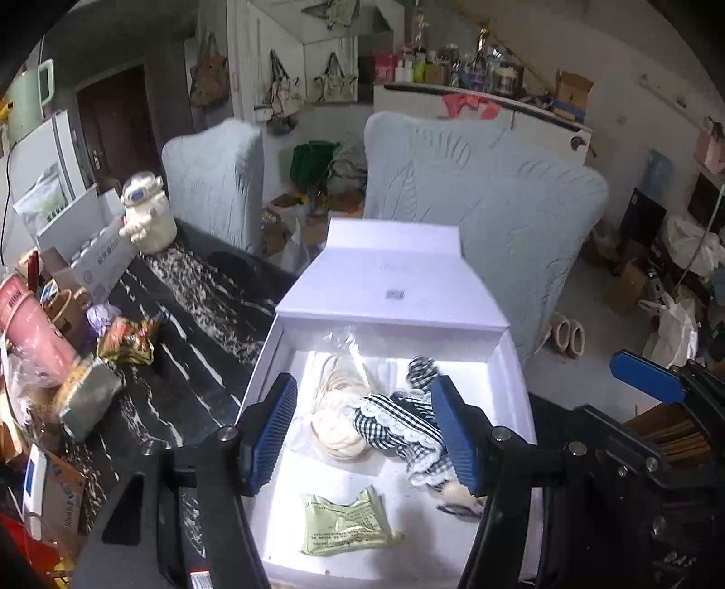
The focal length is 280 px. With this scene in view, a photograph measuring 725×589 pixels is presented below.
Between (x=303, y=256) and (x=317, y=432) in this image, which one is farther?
(x=303, y=256)

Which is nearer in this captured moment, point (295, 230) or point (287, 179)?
point (295, 230)

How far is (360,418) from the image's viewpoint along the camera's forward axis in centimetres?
18.8

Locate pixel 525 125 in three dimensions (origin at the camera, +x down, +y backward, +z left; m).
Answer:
(-0.843, -0.922, -0.764)

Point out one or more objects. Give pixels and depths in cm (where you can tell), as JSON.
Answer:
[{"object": "white robot-shaped jar", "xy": [145, 213], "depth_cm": 37.5}, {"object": "dark marbled counter", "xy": [190, 335], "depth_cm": 30.7}, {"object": "pale blue chair", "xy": [490, 195], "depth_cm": 41.0}, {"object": "pink cup", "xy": [34, 335]}]

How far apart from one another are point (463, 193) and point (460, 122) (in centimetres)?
15.1

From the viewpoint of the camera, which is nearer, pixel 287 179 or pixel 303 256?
pixel 303 256

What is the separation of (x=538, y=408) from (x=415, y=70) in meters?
1.605

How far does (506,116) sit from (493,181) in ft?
3.155

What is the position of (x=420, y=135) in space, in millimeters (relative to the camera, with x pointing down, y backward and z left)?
(-309, -426, -107)

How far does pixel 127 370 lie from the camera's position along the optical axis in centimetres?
26.0

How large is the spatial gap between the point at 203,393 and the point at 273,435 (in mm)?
225

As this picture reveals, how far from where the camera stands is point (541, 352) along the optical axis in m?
1.145

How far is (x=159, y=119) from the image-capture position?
6.810ft

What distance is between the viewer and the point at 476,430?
7.8 cm

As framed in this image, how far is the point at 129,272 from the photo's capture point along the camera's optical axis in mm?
409

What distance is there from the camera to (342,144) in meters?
1.797

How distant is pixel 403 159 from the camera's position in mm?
446
